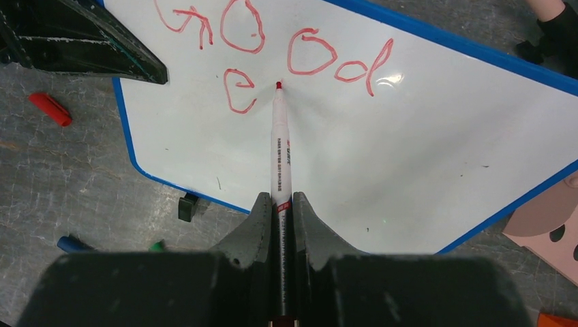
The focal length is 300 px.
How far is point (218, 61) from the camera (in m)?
0.179
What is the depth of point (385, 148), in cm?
19.5
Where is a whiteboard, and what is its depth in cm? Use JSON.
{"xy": [422, 157], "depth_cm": 19.1}
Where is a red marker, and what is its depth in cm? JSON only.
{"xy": [281, 143], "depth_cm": 15.4}
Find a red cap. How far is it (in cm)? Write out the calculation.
Position in the image: (49, 109)
Opposite edges: (33, 93), (70, 123)
Span in the image = √((70 - 33)² + (123 - 93)²) = 48 px
True span ≈ 4.5 cm
Distance = focal length × true span / span in the image = 300 × 4.5 / 48 = 28.1 cm
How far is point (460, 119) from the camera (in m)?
0.167
